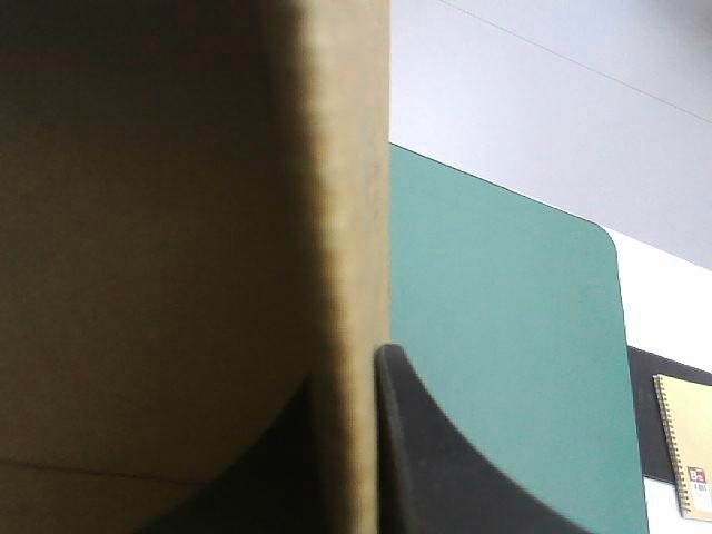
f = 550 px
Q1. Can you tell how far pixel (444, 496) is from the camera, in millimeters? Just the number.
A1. 67

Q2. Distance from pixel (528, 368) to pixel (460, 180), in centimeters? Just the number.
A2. 22.7

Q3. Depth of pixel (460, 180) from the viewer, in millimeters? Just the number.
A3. 653

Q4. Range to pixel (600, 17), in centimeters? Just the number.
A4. 108.0

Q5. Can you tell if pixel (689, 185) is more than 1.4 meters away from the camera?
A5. nope

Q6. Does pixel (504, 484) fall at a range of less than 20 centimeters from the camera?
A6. yep

